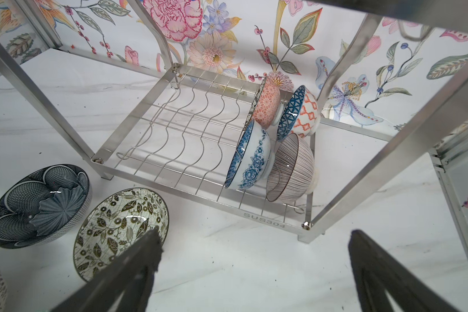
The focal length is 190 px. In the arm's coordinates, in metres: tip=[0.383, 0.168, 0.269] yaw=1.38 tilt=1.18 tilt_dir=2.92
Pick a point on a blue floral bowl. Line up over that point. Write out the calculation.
Blue floral bowl: pixel (253, 159)
Going straight down, the gripper lands at: (236, 285)
Error right in the image: about 0.014 m
Error up in the image: about 0.127 m
Image right, in the arm's axes = (cos(yaw), sin(yaw)) = (cos(1.38), sin(1.38)) = (0.190, 0.982)
Image up, in the arm's axes = (-sin(yaw), cos(yaw)) = (-0.982, 0.190)
Move = error right * image right + error up * image up = 0.014 * (0.190, 0.982) + 0.127 * (-0.982, 0.190) = (-0.122, 0.038) m
Goal = tip + move = (0.383, 0.168) + (-0.122, 0.038) = (0.261, 0.206) m
Distance to move = sqrt((-0.122)^2 + 0.038^2) = 0.128 m
Lined up already (within 0.02 m)? 0.128 >= 0.02, so no
